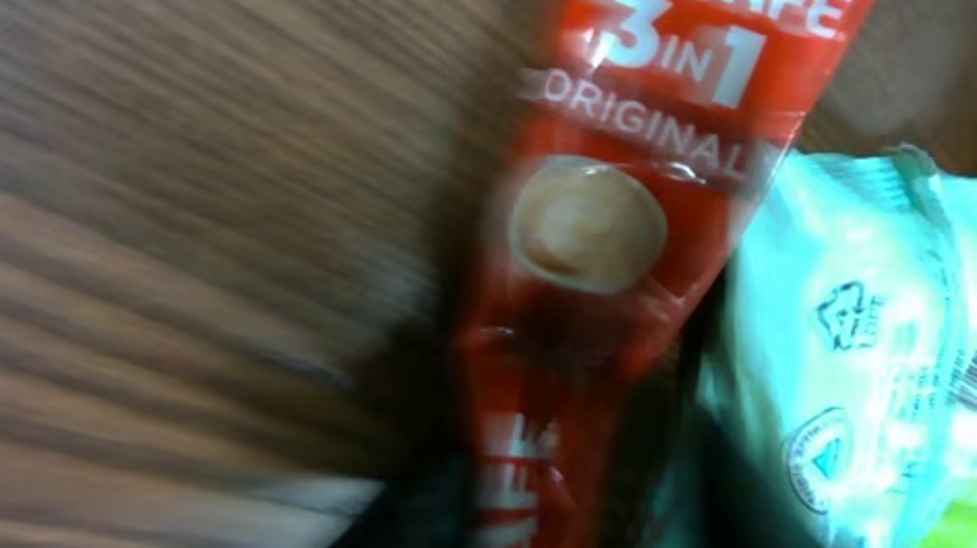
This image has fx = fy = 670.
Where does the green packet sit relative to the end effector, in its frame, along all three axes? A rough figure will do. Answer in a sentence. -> It needs 4cm right, 1cm up and 0cm forward.
